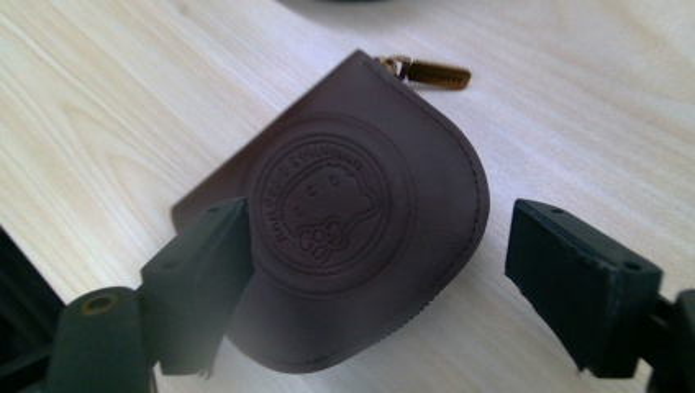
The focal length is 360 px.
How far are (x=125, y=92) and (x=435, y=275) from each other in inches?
6.80

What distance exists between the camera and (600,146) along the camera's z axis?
0.131 m

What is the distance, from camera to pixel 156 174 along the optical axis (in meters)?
0.171

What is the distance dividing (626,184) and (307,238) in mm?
117

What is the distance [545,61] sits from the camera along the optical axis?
0.137m

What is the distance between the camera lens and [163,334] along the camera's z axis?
2.62 inches

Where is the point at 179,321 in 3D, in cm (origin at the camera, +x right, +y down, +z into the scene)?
(-3.1, 2.4, 6.6)

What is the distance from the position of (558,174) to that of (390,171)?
0.066m

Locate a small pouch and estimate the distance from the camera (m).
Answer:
(353, 215), 0.122 m

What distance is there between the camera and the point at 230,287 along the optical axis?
0.277ft

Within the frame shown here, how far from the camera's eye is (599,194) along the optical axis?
0.130 meters

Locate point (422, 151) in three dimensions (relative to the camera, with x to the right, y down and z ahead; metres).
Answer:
(0.025, -0.015, 0.119)

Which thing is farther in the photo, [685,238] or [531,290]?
[685,238]

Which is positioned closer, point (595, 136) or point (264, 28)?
point (595, 136)

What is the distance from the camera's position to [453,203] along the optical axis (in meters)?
0.115

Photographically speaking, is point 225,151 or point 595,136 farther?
point 225,151

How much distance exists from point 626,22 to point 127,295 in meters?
0.180

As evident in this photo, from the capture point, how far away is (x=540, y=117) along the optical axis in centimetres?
13.6
